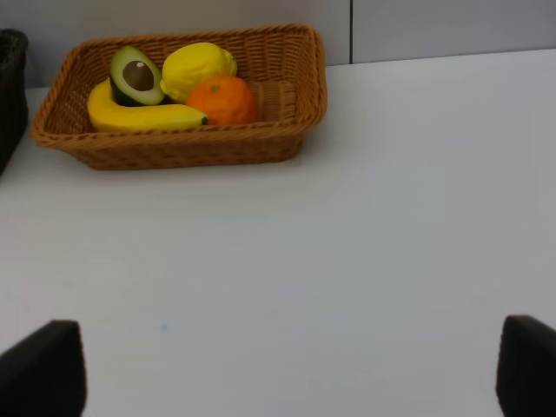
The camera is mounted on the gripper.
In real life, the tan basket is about three hundred millimetres long.
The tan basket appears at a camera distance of five hundred twenty-seven millimetres.
